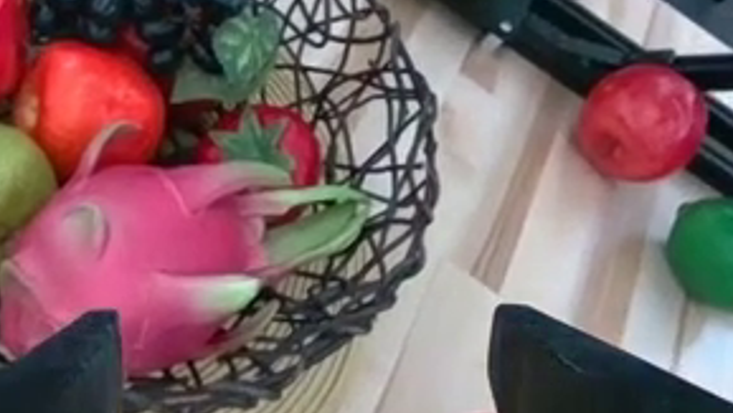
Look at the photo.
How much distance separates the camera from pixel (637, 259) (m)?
Roughly 0.614 m from the viewpoint.
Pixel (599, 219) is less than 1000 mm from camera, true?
yes
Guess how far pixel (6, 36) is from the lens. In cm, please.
Maybe 35.5 cm.
